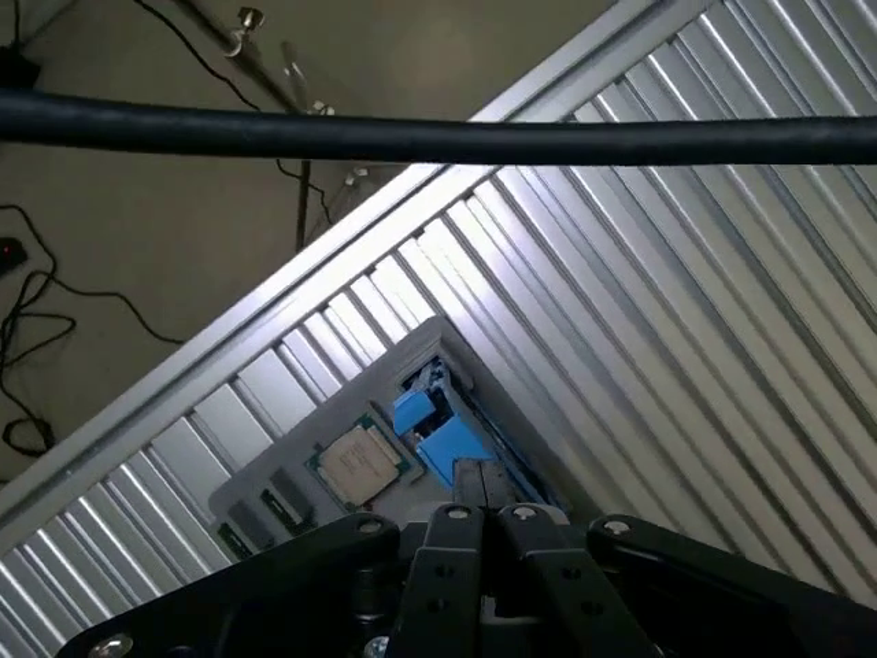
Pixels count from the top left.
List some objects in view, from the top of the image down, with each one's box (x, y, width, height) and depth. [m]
- black cable: [0, 204, 184, 252], 1.243 m
- blue plastic part: [393, 391, 43, 45], 0.192 m
- blue plastic part: [417, 417, 76, 71], 0.195 m

